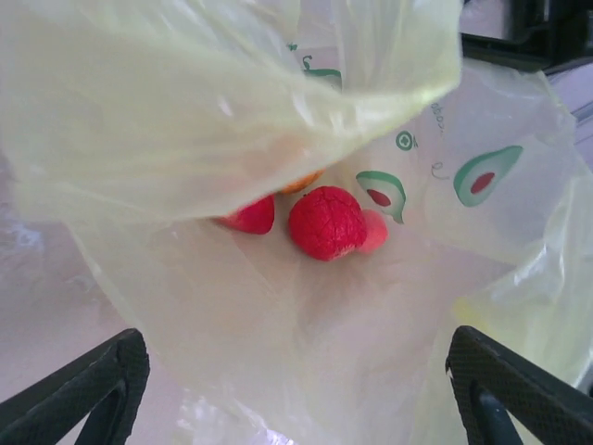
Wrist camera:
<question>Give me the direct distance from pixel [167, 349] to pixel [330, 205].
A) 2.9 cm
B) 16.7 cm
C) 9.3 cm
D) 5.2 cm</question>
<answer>B</answer>
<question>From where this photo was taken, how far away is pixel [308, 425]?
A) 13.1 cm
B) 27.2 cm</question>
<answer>B</answer>
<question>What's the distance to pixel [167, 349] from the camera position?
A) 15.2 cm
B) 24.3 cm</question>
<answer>B</answer>
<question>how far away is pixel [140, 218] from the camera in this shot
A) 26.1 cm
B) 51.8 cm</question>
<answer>A</answer>
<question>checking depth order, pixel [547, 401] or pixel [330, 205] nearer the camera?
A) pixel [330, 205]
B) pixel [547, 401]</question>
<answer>B</answer>
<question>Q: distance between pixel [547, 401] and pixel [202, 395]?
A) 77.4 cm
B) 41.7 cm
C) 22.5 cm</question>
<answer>C</answer>
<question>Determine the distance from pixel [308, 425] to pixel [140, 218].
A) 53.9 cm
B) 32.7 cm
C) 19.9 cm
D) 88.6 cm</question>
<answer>C</answer>
